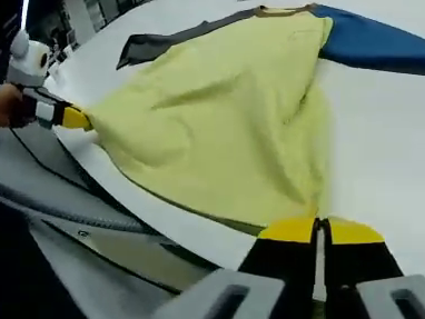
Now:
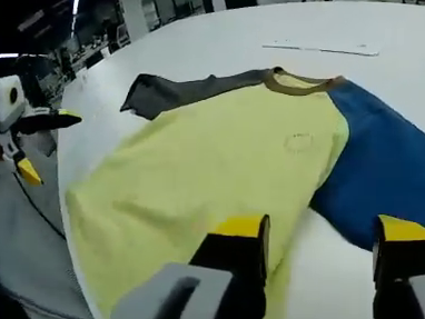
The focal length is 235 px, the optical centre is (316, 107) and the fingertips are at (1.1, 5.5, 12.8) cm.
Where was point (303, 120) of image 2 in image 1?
[297, 25]
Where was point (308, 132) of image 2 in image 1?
[303, 29]
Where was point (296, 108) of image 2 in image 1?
[288, 21]
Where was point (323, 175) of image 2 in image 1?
[322, 43]
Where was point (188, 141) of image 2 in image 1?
[206, 53]
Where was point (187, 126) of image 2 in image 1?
[199, 48]
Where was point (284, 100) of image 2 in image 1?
[276, 19]
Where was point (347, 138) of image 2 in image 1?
[333, 25]
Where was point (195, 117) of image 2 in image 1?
[202, 43]
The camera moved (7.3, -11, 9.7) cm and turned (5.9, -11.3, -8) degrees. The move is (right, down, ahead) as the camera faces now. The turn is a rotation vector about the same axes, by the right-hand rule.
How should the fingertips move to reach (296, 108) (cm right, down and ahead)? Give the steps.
Match in image 1: (288, 21)
Lens distortion: too large to triangulate
Depth by eye ≈ 30.3 cm
Right of the camera = (x - centre x) · depth / focal length = (296 - 316) · 30.3 / 235 = -2.6 cm
Down from the camera = (y - centre y) · depth / focal length = (108 - 107) · 30.3 / 235 = 0.1 cm
From the fingertips = (right, down, depth) - fingertips = (-2.6, 0.1, 30.3) - (1.1, 5.5, 12.8) = (-3.7, -5.4, 17.5) cm
Between the fingers? no
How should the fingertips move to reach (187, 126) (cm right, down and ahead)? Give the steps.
Match in image 1: (199, 48)
Lens distortion: noticeable, but triangulation still works here
Corrected for the turn = (199, 48) rotated by (-5.9, 11.3, 8) degrees = (261, 65)
Disparity in x = 261 - 187 = 74 px
Pixels from centre = 261 - 316 = -55 px
Depth = (focal length · move right - pixels from centre · move ahead) / disparity = (235 · 7.3 - (-55) · 9.7) / 74 = (1715.5 - (-533.5)) / 74 = 2249 / 74 = 30.4 cm
Right of the camera ≈ -18.7 cm
Down from the camera ≈ 2.7 cm
From the fingertips = (right, down, depth) - fingertips = (-18.7, 2.7, 30.4) - (1.1, 5.5, 12.8) = (-19.8, -2.8, 17.6) cm
Between the fingers? no
